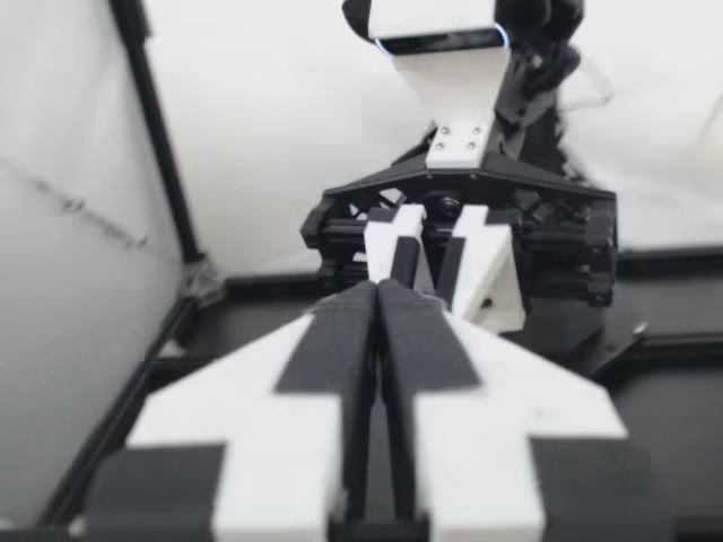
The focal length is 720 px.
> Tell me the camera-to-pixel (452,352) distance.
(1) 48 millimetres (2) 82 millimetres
2
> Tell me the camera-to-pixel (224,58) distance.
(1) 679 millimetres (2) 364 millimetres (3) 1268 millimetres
1
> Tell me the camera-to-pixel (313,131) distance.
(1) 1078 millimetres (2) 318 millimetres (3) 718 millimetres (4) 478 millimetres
3
